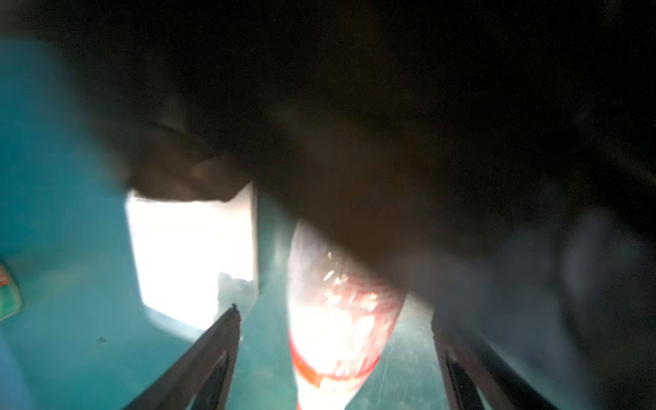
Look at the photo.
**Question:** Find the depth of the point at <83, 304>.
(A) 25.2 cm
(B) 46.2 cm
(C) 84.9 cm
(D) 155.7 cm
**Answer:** (A) 25.2 cm

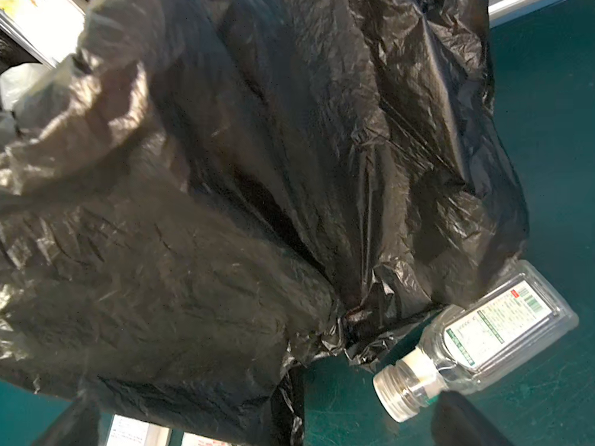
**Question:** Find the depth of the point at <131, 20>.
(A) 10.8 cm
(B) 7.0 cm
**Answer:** (A) 10.8 cm

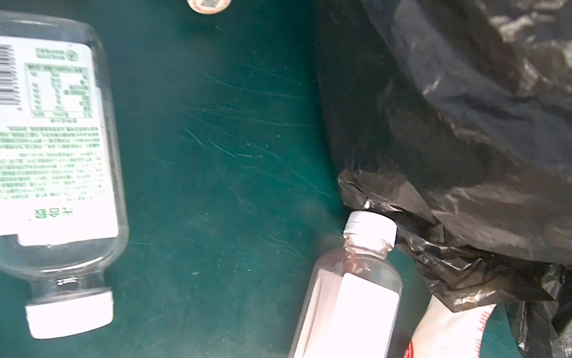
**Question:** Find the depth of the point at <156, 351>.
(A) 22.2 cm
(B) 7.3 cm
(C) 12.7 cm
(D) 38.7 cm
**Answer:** (A) 22.2 cm

